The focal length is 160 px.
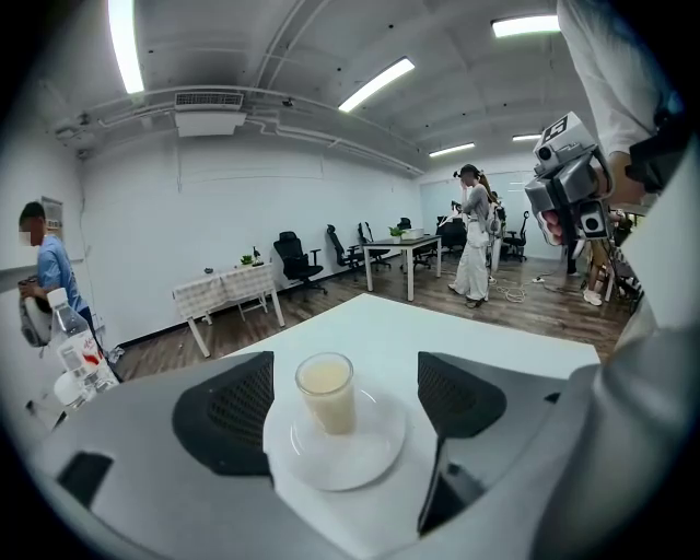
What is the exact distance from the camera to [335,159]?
3.171 metres

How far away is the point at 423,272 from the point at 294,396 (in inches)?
130.37

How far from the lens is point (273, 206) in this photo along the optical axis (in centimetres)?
256.6

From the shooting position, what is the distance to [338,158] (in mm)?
3224

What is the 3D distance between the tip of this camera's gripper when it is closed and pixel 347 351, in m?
0.200

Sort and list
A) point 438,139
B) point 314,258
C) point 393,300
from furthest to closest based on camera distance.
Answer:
point 438,139 > point 314,258 > point 393,300

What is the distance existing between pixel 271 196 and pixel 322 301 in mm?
1987

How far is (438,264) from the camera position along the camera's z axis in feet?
9.229

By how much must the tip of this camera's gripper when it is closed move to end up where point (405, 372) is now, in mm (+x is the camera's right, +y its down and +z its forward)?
(77, 91, 117)

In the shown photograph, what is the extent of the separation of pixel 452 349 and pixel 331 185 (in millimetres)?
3681

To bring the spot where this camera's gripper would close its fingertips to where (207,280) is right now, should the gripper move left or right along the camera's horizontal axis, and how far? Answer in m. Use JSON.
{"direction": "left", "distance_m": 1.307}

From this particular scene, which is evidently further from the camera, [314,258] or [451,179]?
[451,179]

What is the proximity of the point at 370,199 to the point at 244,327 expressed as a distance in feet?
12.672

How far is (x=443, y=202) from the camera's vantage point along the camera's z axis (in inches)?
182.88

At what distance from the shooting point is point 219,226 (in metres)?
2.068

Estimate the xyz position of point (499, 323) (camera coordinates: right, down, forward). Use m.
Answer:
(1.496, 0.450, 1.293)

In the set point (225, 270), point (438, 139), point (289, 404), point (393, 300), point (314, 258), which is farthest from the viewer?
point (438, 139)

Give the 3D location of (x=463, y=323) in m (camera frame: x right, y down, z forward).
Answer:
(0.243, 0.096, 0.308)

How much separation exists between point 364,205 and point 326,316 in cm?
396.8

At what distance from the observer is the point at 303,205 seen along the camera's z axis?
9.508ft

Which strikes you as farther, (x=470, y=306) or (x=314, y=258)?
(x=314, y=258)

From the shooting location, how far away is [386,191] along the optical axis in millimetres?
4338

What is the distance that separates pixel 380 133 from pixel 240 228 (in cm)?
403.5

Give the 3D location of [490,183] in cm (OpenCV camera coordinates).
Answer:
(394.2, -268.1, 341.2)

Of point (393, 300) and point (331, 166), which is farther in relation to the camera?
point (331, 166)

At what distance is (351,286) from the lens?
115.77 inches

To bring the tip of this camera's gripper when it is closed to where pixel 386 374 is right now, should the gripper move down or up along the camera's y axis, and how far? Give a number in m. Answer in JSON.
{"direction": "down", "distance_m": 0.094}
